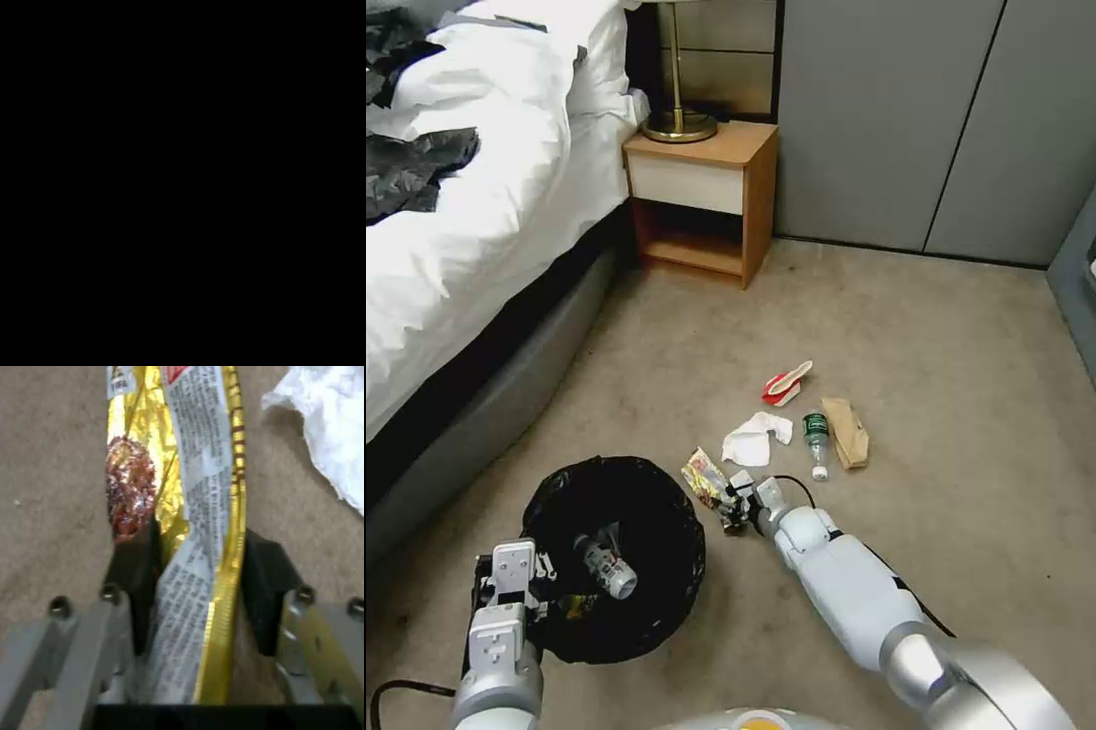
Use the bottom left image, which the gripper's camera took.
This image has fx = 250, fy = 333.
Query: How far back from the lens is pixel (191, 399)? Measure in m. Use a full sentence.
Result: Pixel (191, 399) lies at roughly 0.123 metres from the camera.
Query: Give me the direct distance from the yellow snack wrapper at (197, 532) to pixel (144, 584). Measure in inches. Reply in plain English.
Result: Straight-line distance, the yellow snack wrapper at (197, 532) to pixel (144, 584): 1.4 inches.
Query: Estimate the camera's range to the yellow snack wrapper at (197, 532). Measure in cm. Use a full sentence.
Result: The depth of the yellow snack wrapper at (197, 532) is 12.0 centimetres.
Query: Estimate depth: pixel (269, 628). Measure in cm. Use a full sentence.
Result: The depth of pixel (269, 628) is 9.5 centimetres.
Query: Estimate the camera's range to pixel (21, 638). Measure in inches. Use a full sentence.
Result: Pixel (21, 638) appears at a camera distance of 2.7 inches.
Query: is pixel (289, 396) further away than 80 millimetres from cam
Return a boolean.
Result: true
